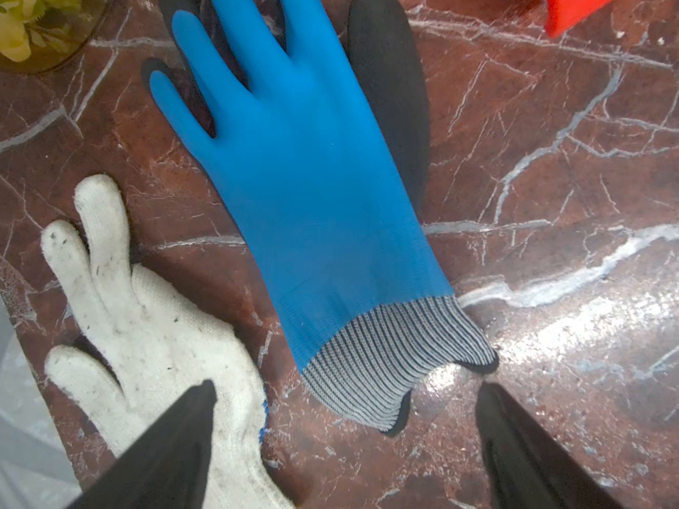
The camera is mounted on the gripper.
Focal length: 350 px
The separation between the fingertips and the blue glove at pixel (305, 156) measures 9.2 centimetres.
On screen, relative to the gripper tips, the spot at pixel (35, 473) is lower.
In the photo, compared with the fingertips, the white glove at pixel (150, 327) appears higher.
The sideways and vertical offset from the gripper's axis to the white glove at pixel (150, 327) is 10.6 centimetres to the left and 5.4 centimetres down.
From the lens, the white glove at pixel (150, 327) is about 19.0 centimetres away.
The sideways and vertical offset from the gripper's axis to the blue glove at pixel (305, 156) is 1.6 centimetres to the left and 3.8 centimetres up.
